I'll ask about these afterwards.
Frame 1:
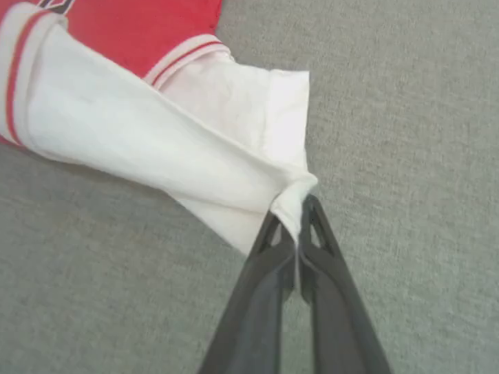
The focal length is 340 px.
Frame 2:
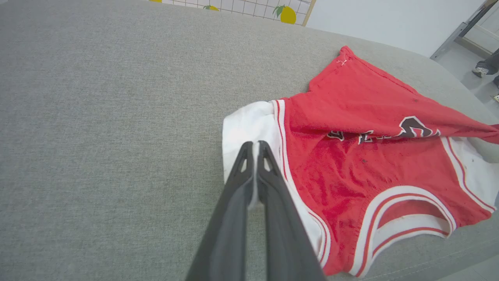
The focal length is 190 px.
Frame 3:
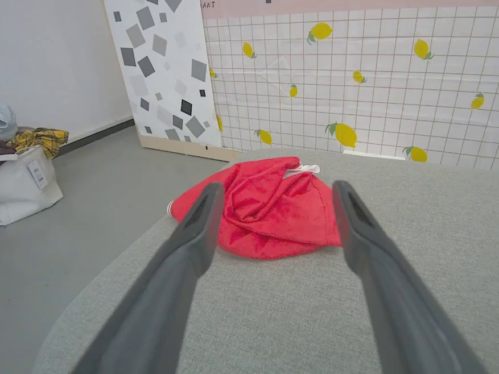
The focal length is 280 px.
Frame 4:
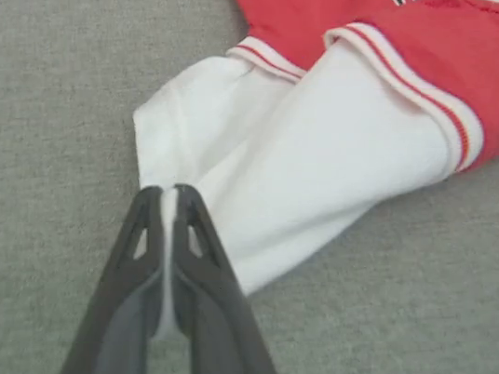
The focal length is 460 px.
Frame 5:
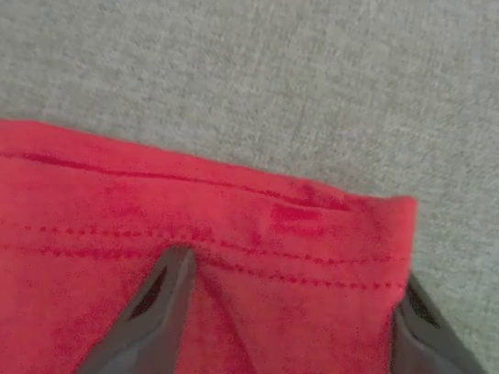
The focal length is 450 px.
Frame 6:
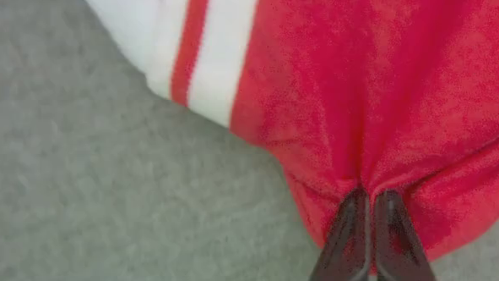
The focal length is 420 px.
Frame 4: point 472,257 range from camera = 17 centimetres
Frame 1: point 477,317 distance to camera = 13 centimetres
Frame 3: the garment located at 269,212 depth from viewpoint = 34 centimetres
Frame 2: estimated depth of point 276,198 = 7 centimetres
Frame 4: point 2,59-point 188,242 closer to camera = point 188,242
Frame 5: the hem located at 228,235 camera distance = 11 centimetres
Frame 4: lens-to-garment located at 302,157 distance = 15 centimetres
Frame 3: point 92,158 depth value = 162 centimetres
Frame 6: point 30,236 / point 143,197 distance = 3 centimetres
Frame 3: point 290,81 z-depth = 101 centimetres
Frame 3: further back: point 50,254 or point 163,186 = point 163,186
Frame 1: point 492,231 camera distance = 14 centimetres
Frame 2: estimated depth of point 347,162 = 21 centimetres
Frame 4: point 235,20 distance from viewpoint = 23 centimetres
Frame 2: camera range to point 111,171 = 16 centimetres
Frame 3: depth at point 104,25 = 163 centimetres
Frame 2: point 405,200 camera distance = 20 centimetres
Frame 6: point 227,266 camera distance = 11 centimetres
